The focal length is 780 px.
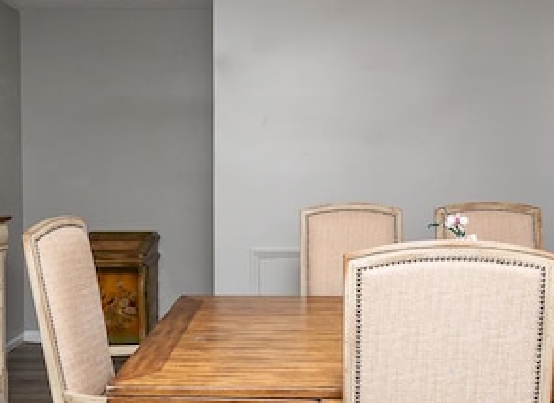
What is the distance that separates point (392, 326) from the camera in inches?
63.0

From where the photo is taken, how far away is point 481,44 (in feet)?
14.8

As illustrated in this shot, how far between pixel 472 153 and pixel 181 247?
2196mm

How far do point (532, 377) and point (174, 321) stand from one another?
4.18ft

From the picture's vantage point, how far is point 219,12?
14.5 ft

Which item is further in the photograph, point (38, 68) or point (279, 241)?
point (38, 68)

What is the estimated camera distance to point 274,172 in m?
4.49

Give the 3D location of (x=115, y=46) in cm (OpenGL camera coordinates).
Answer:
(-116, 111, -557)

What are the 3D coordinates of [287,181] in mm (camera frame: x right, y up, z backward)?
(56, 113, -4497)

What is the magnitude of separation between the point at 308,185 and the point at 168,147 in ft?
4.88

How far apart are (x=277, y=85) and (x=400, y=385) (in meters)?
3.04

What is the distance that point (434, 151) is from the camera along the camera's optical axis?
4526 mm

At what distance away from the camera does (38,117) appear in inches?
219

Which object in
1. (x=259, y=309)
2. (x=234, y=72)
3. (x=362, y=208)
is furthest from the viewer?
(x=234, y=72)

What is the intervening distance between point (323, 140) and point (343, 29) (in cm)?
64

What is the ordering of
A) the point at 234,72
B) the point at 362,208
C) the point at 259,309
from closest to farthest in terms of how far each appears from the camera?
1. the point at 259,309
2. the point at 362,208
3. the point at 234,72

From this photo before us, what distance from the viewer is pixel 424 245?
5.19ft

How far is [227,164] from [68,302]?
236cm

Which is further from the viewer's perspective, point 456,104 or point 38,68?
point 38,68

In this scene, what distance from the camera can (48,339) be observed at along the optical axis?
82.3 inches

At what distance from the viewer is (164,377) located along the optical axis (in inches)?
73.3

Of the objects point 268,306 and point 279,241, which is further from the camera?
point 279,241

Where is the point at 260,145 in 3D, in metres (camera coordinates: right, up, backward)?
(-0.10, 0.32, -4.49)
